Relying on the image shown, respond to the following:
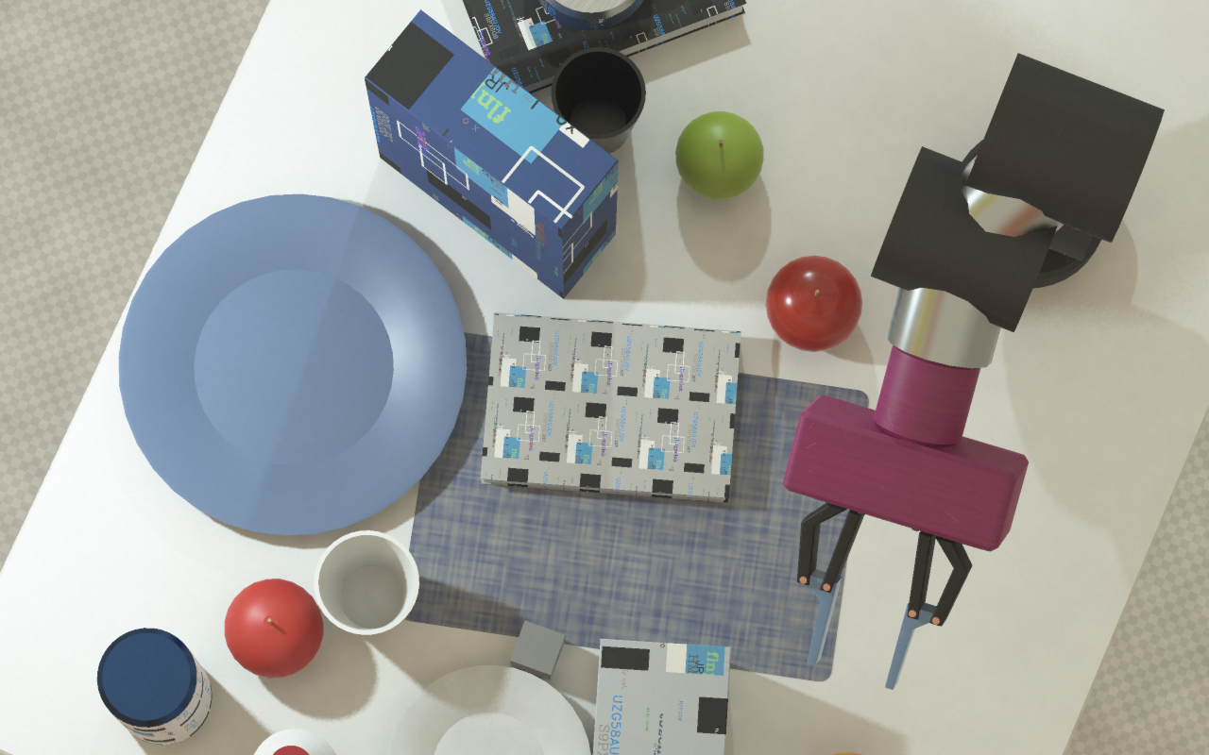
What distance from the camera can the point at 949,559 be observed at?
251.4cm

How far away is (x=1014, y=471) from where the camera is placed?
248.5 cm

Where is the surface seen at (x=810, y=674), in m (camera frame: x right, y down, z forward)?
(0.142, 0.204, 2.861)

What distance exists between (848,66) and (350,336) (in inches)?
15.80

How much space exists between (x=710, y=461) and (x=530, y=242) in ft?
0.665

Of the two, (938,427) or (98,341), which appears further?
(98,341)

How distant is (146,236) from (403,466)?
1071 millimetres

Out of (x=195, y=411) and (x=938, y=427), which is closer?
(x=938, y=427)

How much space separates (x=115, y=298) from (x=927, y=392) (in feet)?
5.052

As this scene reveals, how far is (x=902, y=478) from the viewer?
2.494 meters

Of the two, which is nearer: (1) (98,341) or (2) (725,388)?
(2) (725,388)

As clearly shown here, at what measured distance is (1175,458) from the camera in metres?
2.892

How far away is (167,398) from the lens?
288.4cm

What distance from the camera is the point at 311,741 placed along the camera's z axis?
2753mm

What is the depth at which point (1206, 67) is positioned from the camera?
2945 millimetres

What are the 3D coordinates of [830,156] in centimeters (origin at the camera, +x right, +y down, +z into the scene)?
(16.0, -15.6, 293.1)

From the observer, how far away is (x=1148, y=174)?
2.930 m
